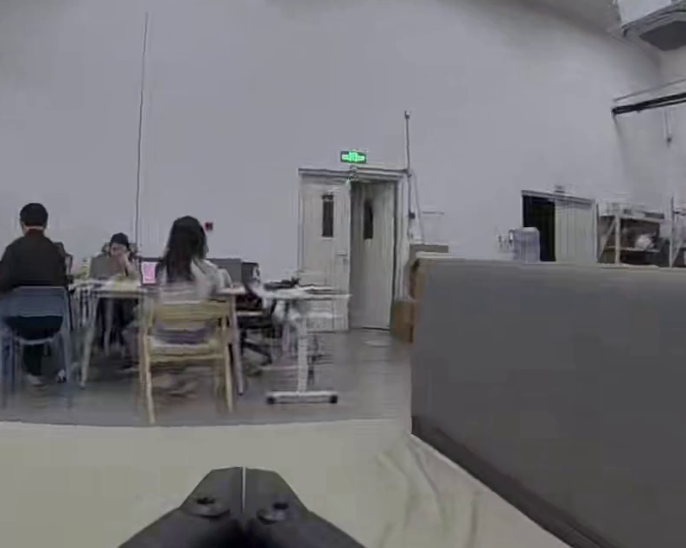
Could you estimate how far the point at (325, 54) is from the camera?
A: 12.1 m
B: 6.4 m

B

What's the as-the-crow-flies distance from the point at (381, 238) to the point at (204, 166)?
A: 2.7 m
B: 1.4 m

A

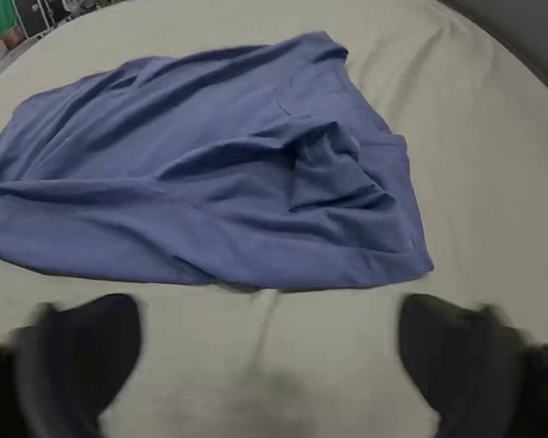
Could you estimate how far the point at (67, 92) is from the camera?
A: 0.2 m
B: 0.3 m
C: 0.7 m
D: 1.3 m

B

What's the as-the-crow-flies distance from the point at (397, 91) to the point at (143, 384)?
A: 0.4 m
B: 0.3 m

A

